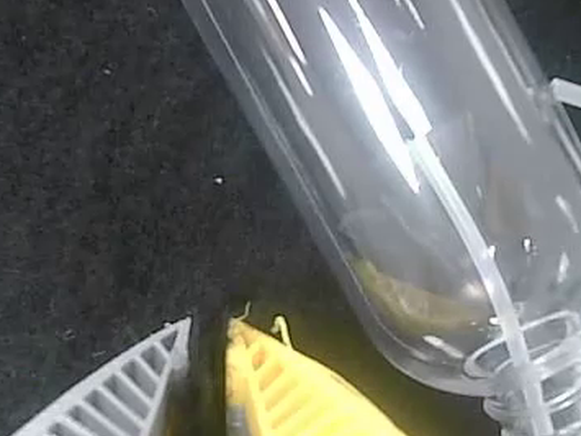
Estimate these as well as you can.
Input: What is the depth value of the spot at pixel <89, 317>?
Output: Approximately 14.4 centimeters
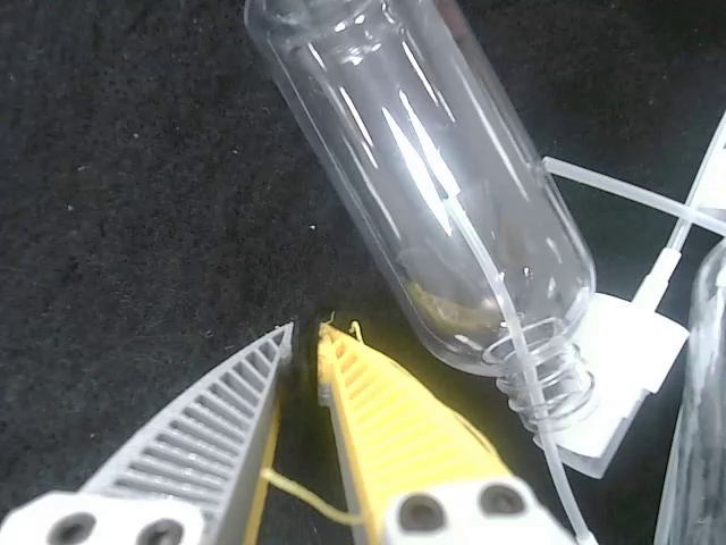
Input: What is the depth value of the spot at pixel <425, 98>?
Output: Approximately 13.7 centimeters
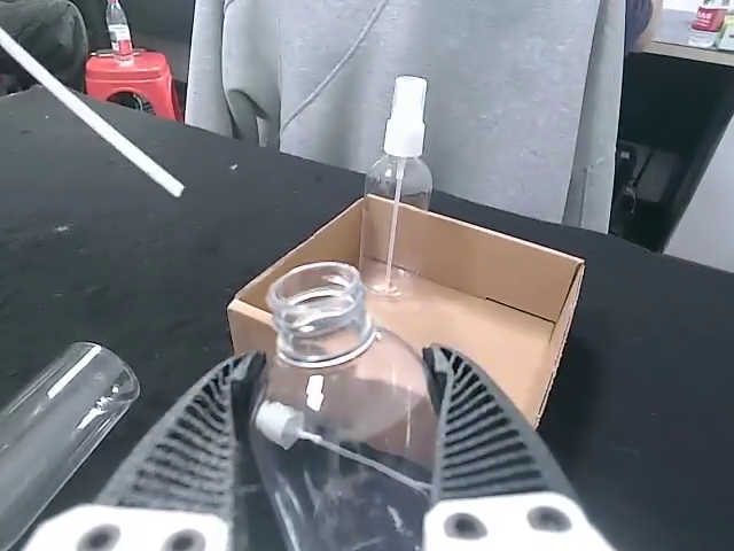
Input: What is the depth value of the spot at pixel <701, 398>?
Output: Approximately 29.2 centimeters
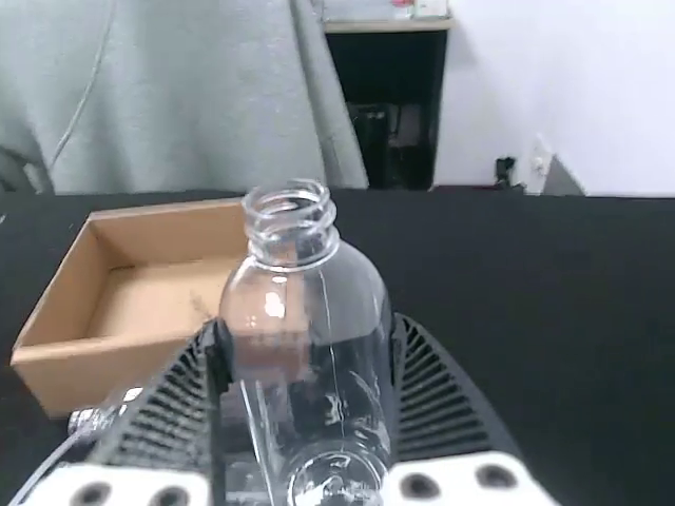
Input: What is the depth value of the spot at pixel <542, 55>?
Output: Approximately 126.6 centimeters
